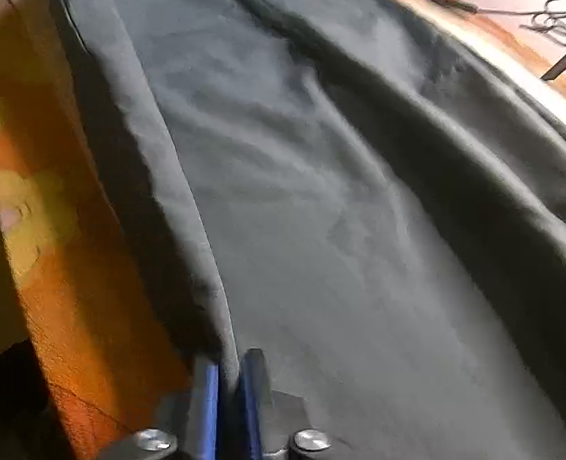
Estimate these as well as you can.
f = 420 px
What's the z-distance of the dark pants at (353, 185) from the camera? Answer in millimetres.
About 202 millimeters.
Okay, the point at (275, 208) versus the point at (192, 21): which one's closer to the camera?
The point at (275, 208).
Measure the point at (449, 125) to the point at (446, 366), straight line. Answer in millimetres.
About 132 millimeters.
